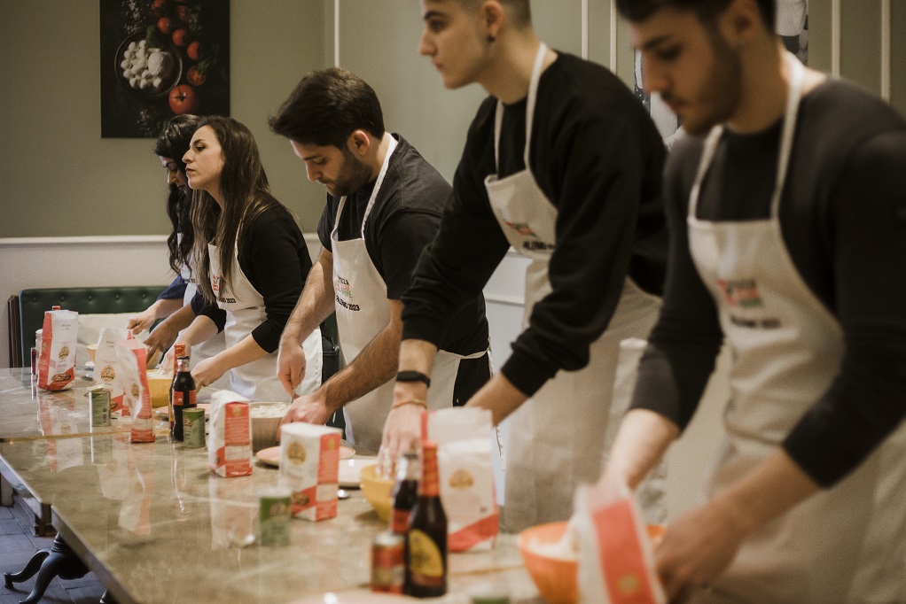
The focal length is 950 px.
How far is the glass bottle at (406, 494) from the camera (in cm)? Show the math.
Edges: (409, 452), (400, 535)
Real span ≈ 12.5 cm
Span in the image = √((409 - 400)² + (535 - 452)²) = 83 px
Depth = focal length · real span / span in the image = 950 · 12.5 / 83 = 143.1 cm
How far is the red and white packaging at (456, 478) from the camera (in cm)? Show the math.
Edges: (454, 408), (475, 550)
Real span ≈ 23.4 cm
Span in the image = √((475 - 454)² + (550 - 408)²) = 144 px
Depth = focal length · real span / span in the image = 950 · 23.4 / 144 = 154.4 cm
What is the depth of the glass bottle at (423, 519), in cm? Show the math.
Edges: (426, 441), (426, 597)
Real span ≈ 22.0 cm
Span in the image = 597 - 441 = 156 px
Depth = focal length · real span / span in the image = 950 · 22.0 / 156 = 134.0 cm
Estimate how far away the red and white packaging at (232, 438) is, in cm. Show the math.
Edges: (230, 391), (229, 477)
Real span ≈ 19.5 cm
Span in the image = √((230 - 229)² + (477 - 391)²) = 86 px
Depth = focal length · real span / span in the image = 950 · 19.5 / 86 = 215.4 cm
